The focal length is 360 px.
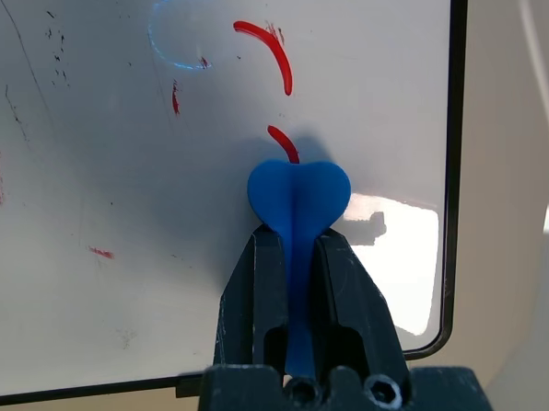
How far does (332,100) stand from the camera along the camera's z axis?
116mm

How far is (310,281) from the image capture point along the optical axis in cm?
10.8

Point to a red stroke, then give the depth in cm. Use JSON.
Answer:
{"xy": [284, 143], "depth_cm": 12.0}

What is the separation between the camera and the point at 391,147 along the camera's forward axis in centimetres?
12.3

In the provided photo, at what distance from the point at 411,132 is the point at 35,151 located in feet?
0.402

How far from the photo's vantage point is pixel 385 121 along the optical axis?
0.120 metres

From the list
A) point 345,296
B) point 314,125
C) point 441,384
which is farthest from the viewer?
point 314,125

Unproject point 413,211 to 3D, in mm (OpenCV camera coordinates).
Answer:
(50, 2, 133)

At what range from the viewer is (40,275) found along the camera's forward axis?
0.126 m

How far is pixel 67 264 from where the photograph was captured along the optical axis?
0.125 meters

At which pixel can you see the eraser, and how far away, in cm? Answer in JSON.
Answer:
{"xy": [297, 196], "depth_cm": 11.0}

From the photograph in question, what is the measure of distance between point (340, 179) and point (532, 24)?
0.078 metres

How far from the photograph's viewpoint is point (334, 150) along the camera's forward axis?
0.122 meters

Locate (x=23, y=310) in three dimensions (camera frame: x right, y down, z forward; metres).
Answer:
(-0.092, 0.039, 0.129)

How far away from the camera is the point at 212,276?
13.1cm

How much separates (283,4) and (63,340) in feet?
0.460

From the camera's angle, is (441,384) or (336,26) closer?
(441,384)

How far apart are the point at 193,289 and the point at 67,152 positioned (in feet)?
0.206

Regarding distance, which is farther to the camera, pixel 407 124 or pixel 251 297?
pixel 407 124
